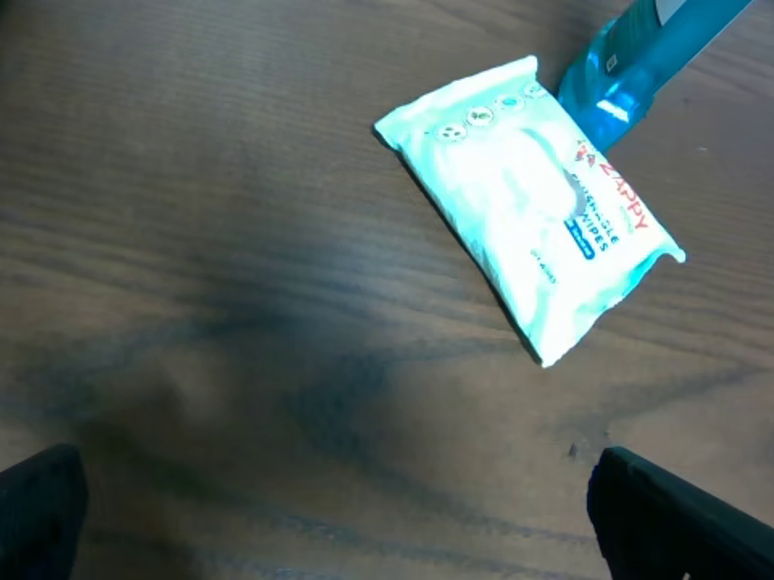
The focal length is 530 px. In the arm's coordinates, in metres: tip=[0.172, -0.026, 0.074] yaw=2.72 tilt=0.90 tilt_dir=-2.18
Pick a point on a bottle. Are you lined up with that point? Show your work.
Bottle: at (650, 41)
Where the gripper would land if it went straight down: (269, 499)
Offset right in the image: about 0.143 m
Offset up in the image: about 0.178 m
Image right, in the arm's axes = (cos(yaw), sin(yaw)) = (cos(2.72), sin(2.72)) = (-0.912, 0.409)
Image up, in the arm's axes = (-sin(yaw), cos(yaw)) = (-0.409, -0.912)
Move = offset right * image right + offset up * image up = 0.143 * (-0.912, 0.409) + 0.178 * (-0.409, -0.912) = (-0.203, -0.104) m
New position = tip + move = (0.172, -0.026) + (-0.203, -0.104) = (-0.031, -0.130) m
Distance to move = sqrt((-0.203)^2 + (-0.104)^2) = 0.228 m
Lined up (within 0.02 m)? 0.228 >= 0.02, so no
